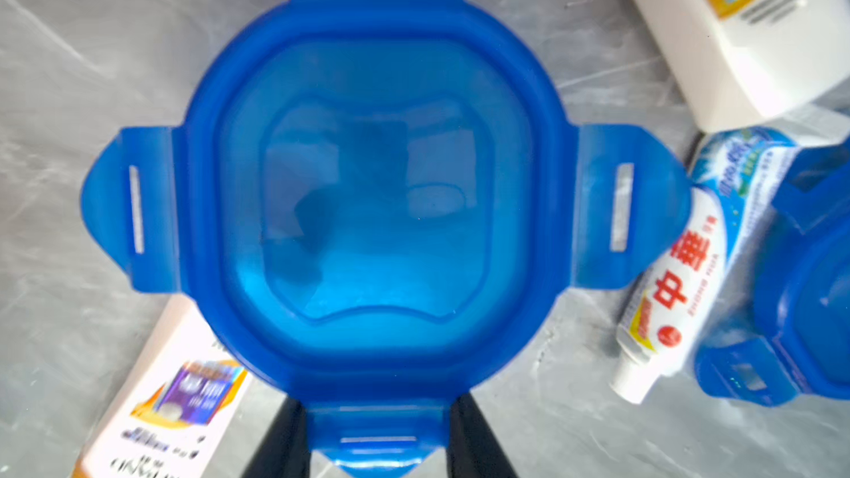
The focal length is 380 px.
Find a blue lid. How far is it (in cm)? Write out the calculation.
Position in the image: (373, 230)
Opposite edges: (245, 29), (521, 347)
Size in the image = √((521 − 245)² + (347 − 29)²) = 421 px
Real size ≈ 8.5 cm
Distance = focal length × real size ÷ size in the image = 380 × 8.5 ÷ 421 = 7.7 cm
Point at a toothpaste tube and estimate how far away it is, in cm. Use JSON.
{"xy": [742, 159], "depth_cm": 11.9}
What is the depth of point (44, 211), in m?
0.134
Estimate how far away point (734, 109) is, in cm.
10.4
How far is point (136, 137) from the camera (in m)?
0.079
